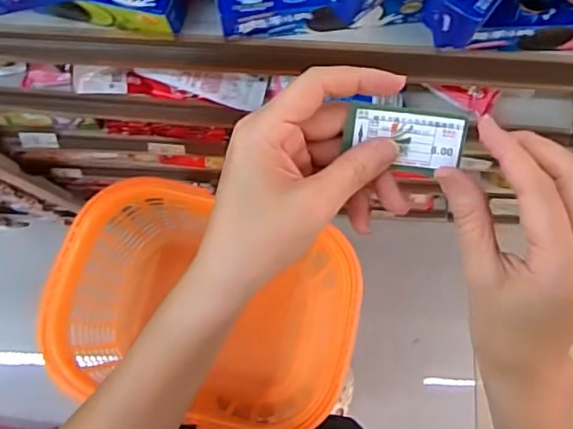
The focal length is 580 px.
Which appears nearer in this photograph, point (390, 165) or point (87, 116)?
point (390, 165)

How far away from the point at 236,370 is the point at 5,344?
50.43 inches

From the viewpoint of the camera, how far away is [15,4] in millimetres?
512

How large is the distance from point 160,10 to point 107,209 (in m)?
0.383

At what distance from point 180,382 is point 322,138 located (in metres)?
0.159

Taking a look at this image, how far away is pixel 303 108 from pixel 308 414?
1.899 ft

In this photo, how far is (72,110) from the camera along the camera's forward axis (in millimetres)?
854

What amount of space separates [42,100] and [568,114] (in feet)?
2.321

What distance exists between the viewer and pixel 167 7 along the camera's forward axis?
52.9 cm

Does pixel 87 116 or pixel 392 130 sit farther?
pixel 87 116

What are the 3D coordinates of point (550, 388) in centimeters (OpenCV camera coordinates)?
(14.4, 9.4, 32.2)

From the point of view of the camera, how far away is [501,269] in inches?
11.92

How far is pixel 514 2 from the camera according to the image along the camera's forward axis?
51.8 cm

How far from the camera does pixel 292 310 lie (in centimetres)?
101.9

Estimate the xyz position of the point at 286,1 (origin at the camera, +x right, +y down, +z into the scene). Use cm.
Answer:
(0.1, -20.0, 52.4)

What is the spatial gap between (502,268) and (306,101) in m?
0.134

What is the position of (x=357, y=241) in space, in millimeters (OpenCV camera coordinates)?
(179, 64, 1455)

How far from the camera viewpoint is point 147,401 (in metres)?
0.336

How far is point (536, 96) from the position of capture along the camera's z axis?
27.97 inches

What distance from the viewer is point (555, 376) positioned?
32.0cm
